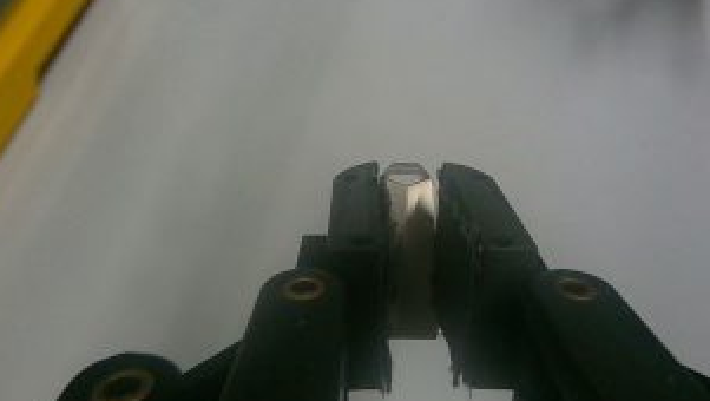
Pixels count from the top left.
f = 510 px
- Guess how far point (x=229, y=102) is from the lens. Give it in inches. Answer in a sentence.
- The distance from the camera to point (x=229, y=102) comes out to 9.2 inches.
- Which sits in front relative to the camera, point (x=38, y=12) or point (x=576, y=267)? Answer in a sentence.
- From the camera's viewpoint, the closer of point (x=38, y=12) and point (x=576, y=267) is point (x=576, y=267).
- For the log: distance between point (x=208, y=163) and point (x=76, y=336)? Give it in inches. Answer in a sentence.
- The real-world distance between point (x=208, y=163) and point (x=76, y=336) is approximately 3.3 inches.
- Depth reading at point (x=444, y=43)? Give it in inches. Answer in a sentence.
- From where the picture was taken, point (x=444, y=43) is about 9.6 inches away.
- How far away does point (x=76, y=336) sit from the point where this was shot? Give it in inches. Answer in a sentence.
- The distance between the lens and point (x=76, y=336) is 7.5 inches.
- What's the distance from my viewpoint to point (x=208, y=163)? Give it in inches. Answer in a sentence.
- The distance from the camera to point (x=208, y=163) comes out to 8.6 inches.
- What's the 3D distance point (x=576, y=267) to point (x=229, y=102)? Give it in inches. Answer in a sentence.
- Point (x=576, y=267) and point (x=229, y=102) sit about 6.4 inches from each other.
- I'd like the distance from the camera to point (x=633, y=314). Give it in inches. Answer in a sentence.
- The estimated depth of point (x=633, y=314) from the camera is 2.6 inches.
